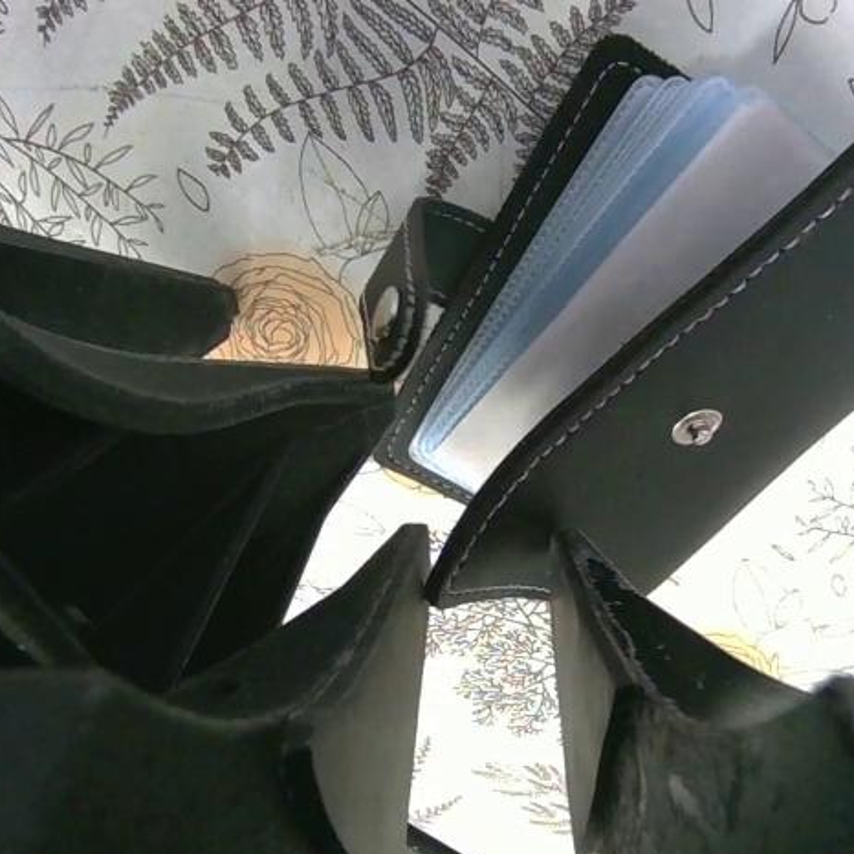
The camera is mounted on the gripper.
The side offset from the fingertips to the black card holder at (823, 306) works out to 5.2 centimeters right.
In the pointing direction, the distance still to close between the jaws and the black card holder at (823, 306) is 1.4 centimeters.
